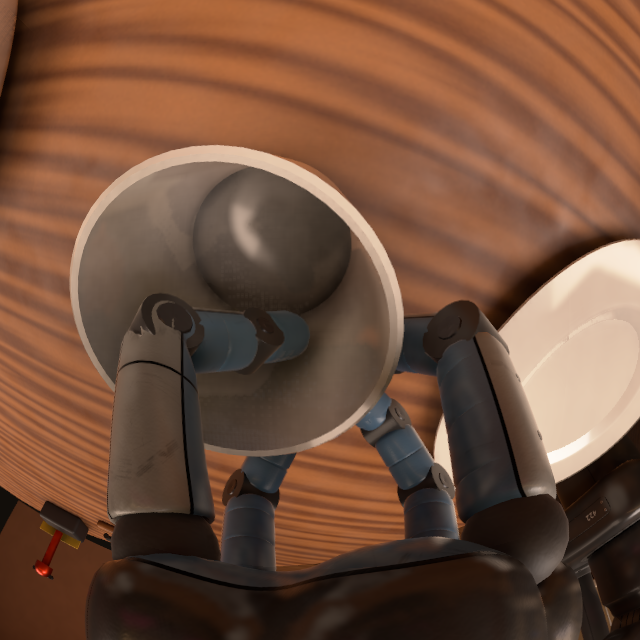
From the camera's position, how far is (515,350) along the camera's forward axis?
15.5 centimetres

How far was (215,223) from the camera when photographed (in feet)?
0.43

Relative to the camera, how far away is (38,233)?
0.14 m

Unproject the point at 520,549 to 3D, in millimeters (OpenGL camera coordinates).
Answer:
(28, -32, -30)

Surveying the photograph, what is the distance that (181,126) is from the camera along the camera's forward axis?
11.5cm

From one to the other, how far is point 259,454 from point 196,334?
1.62 inches

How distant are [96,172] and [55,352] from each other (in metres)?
0.14

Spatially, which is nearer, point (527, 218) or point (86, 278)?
point (86, 278)

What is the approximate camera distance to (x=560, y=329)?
0.15m

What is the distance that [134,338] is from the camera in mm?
61

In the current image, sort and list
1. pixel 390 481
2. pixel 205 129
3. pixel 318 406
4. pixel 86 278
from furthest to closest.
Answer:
1. pixel 390 481
2. pixel 205 129
3. pixel 318 406
4. pixel 86 278

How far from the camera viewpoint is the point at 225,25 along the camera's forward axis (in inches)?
3.60

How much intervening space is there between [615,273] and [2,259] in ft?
1.33

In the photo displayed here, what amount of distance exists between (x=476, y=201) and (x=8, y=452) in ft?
2.10

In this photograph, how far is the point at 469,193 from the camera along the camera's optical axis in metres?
0.13

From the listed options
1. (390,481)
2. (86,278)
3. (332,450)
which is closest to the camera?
(86,278)

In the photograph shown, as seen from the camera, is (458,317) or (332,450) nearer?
(458,317)

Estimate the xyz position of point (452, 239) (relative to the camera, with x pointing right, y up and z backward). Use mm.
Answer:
(64, 39, -140)

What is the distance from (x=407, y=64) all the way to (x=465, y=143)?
44 millimetres

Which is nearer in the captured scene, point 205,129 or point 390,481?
point 205,129

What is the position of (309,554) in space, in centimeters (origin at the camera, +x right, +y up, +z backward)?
(-1.4, -30.6, -33.5)

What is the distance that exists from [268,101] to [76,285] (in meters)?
0.10

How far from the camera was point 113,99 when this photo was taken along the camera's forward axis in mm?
105
